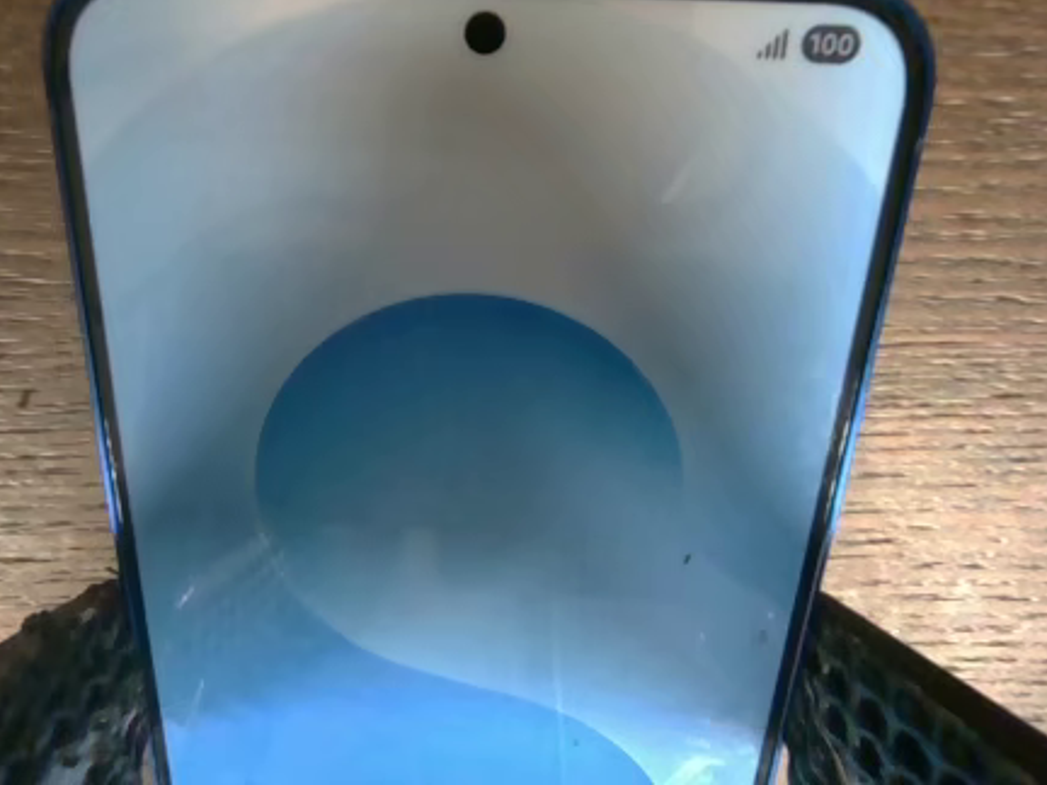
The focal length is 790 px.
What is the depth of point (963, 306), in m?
0.084
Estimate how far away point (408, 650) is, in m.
0.084
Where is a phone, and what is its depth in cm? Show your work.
Location: (485, 199)
Opposite edges: (90, 370), (868, 370)
Apparent size = 868 - 90 = 778 px
True size ~ 7.3 cm
Depth = focal length * true size / apparent size = 790 * 7.3 / 778 = 7.4 cm
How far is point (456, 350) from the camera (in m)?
0.073
